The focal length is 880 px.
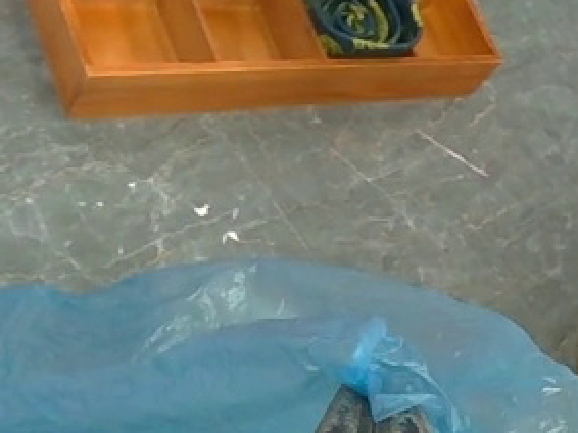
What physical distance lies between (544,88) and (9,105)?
18.61 inches

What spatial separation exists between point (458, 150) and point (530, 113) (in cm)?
10.8

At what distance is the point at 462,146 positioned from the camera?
2.337 feet

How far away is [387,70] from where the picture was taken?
65.4cm

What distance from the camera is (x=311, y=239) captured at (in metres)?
0.60

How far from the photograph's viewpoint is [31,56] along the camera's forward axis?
0.58 meters

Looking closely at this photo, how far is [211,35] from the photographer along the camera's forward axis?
23.63 inches

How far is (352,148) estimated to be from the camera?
65.8cm

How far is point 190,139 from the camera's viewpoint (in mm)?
598

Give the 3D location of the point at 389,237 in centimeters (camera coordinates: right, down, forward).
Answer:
(7.3, 1.6, 62.9)

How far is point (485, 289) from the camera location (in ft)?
2.12

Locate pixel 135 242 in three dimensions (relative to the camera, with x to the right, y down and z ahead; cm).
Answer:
(-9.0, 1.6, 54.2)

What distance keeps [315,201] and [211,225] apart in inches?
3.30

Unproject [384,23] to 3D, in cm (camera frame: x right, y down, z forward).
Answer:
(7.3, -14.3, 66.6)

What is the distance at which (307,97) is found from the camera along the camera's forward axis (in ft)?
2.12
